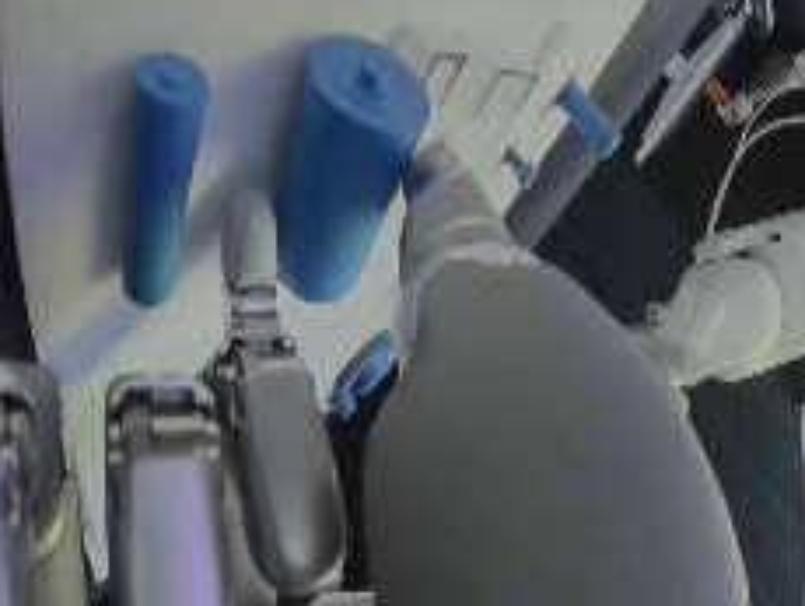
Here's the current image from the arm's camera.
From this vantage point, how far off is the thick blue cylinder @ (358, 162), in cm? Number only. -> 11
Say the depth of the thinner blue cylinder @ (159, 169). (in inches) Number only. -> 3
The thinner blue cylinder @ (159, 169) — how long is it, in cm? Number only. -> 5
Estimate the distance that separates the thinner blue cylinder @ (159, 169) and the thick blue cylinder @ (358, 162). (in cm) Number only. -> 5
